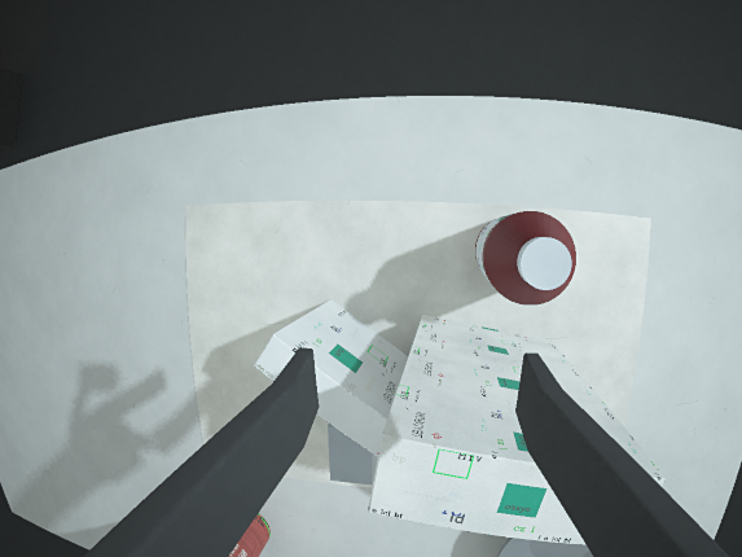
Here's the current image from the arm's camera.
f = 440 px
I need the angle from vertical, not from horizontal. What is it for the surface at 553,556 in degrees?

Around 90°.

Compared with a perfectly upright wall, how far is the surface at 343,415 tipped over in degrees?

Around 90°.

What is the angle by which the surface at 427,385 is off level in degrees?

Around 90°.

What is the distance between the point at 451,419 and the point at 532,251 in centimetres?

Around 11 centimetres.

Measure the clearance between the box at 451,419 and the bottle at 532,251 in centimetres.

Around 4 centimetres.

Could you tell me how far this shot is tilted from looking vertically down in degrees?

Around 12°.

